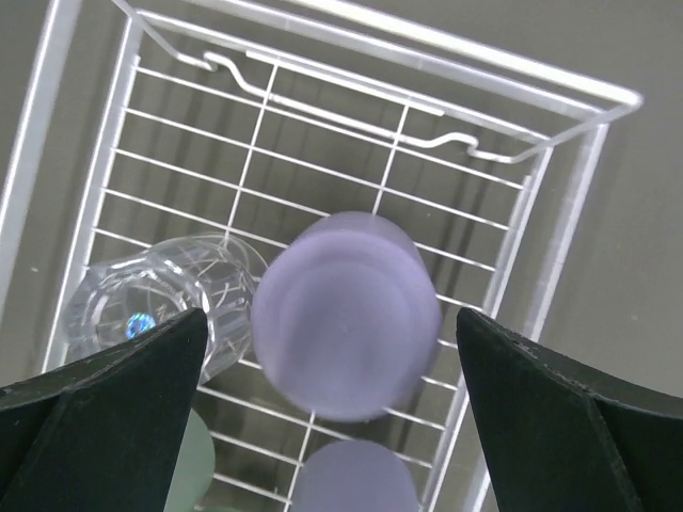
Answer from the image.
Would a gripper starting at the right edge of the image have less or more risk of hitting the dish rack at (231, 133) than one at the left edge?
less
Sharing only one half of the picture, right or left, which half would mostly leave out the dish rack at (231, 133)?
right
